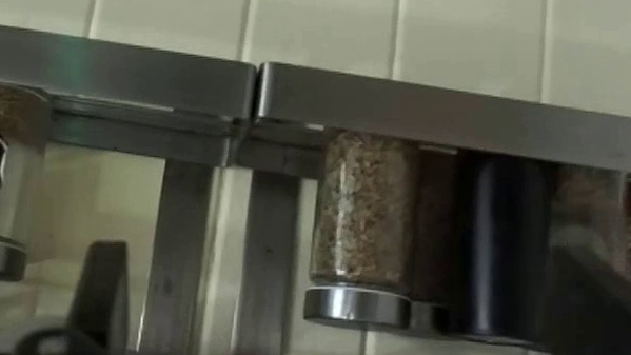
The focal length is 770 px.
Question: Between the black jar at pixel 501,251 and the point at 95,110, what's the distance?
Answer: About 0.187 metres.

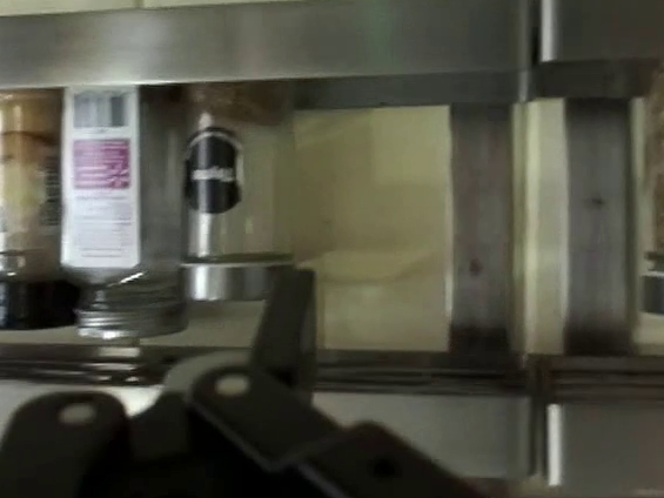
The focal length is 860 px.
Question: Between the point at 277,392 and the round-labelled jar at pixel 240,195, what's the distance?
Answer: About 0.206 metres.

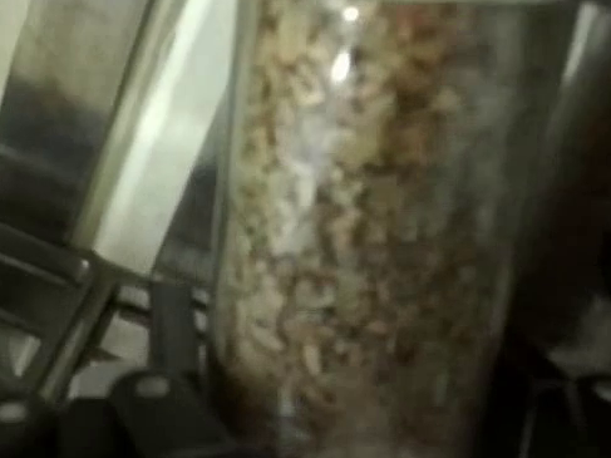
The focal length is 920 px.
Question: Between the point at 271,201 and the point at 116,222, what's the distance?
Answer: About 0.088 metres.

